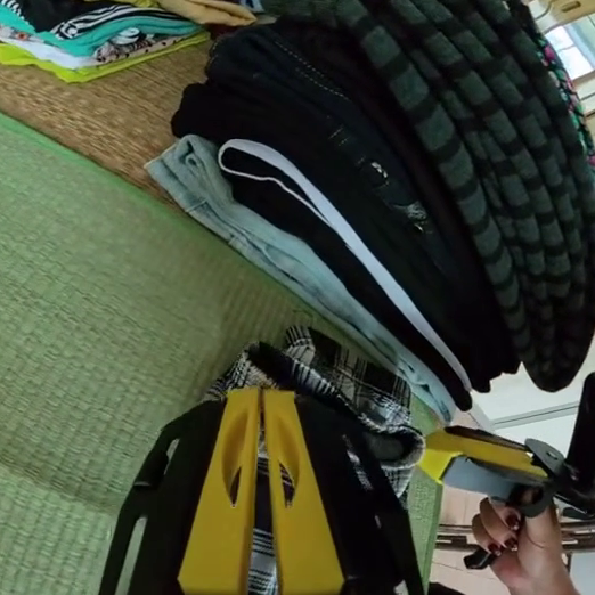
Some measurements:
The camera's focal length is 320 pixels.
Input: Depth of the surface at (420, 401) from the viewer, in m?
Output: Around 0.334 m
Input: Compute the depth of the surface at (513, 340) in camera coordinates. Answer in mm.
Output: Around 252 mm
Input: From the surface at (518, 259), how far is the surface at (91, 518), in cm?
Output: Around 31.2 cm
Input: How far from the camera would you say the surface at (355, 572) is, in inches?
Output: Around 2.0 in
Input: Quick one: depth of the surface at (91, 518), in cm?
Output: Around 11.5 cm
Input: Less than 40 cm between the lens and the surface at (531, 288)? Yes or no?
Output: Yes
